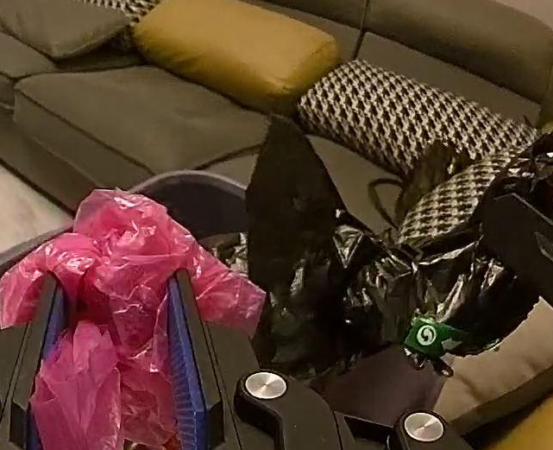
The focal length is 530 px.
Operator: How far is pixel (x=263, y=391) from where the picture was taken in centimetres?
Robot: 8.0 cm
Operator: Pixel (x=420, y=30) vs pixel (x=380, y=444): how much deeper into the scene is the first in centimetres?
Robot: 142.5 cm
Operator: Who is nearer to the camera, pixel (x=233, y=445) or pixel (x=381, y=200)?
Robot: pixel (x=233, y=445)
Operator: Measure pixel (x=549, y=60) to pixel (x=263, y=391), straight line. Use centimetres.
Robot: 163.6 cm
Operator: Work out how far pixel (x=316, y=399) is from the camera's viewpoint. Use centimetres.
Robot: 8.0 cm
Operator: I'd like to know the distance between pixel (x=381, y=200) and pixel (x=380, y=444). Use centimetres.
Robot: 110.2 cm
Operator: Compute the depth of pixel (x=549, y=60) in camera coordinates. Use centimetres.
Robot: 138.8 cm
